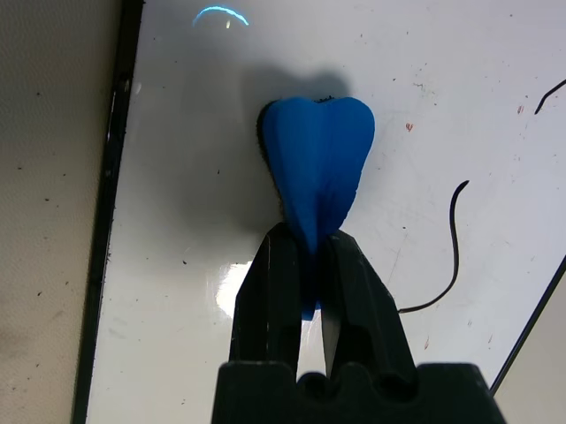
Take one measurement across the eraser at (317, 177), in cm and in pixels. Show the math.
Physical size ≈ 4.6 cm
Edge pixels: (317, 102), (317, 252)
Size in pixels = 252 - 102 = 150 px
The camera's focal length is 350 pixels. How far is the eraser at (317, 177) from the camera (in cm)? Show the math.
Depth = focal length × physical size / size in pixels = 350 × 4.6 / 150 = 10.7 cm
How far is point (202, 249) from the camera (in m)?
0.12
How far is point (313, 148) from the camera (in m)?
0.10
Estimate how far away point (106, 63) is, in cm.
9.4
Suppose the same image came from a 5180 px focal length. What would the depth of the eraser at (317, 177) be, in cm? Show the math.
Depth = focal length × physical size / size in pixels = 5180 × 4.6 / 150 = 158.9 cm
